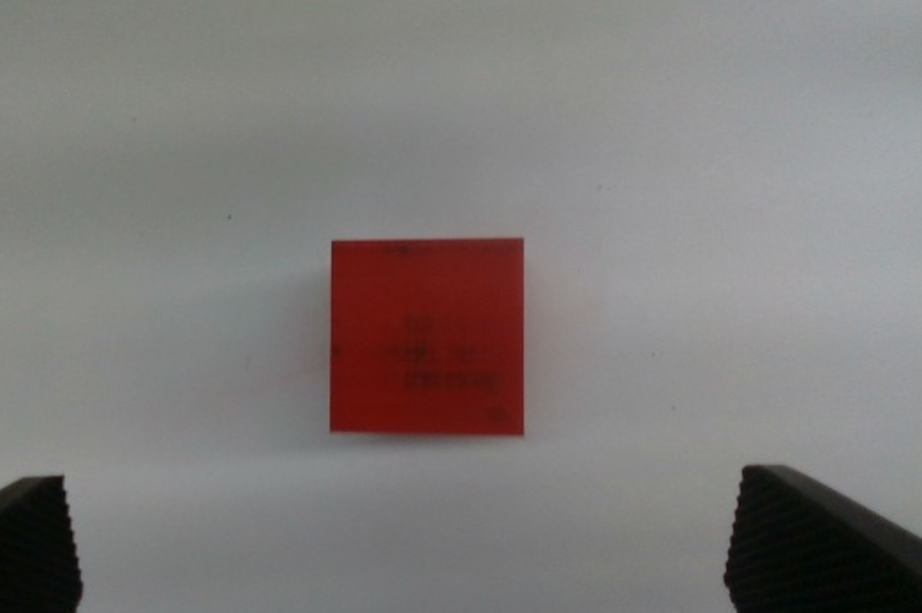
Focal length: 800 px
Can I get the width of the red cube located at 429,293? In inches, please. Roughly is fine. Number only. 2
